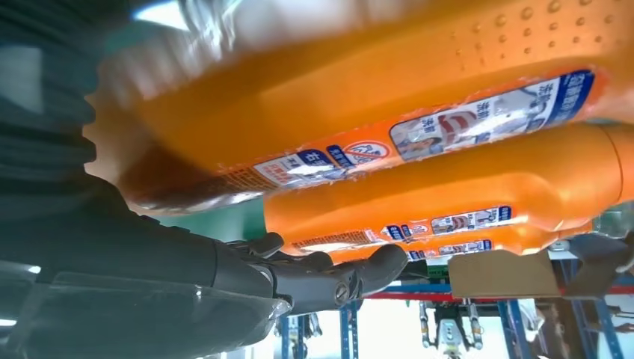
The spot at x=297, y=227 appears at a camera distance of 25.5 cm.
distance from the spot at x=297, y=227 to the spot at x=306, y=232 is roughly 0.9 cm
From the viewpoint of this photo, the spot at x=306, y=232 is 25.6 cm away.
